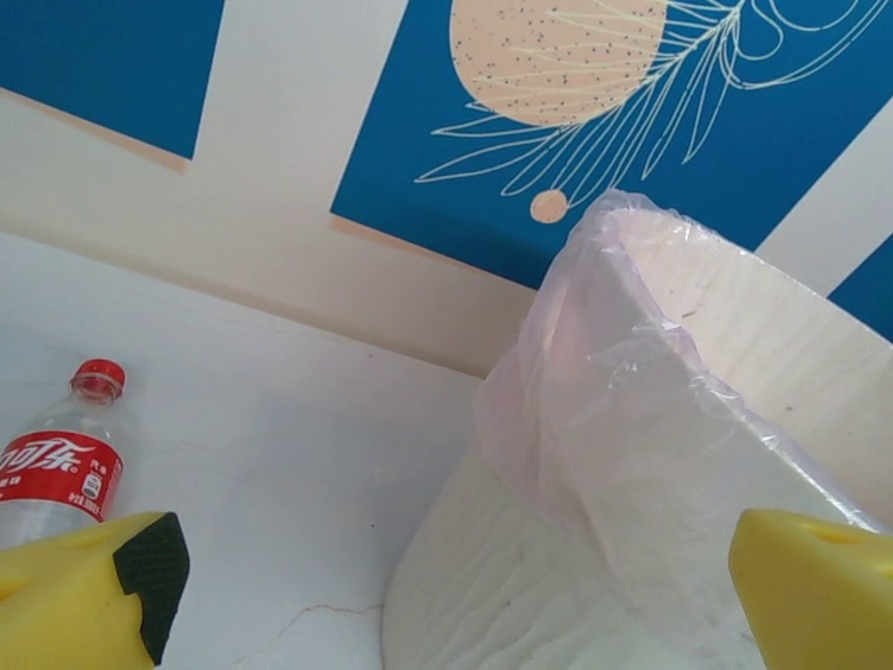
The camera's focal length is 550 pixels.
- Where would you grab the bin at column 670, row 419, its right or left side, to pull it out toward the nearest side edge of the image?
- Right
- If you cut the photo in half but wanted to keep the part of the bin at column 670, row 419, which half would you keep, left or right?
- Right
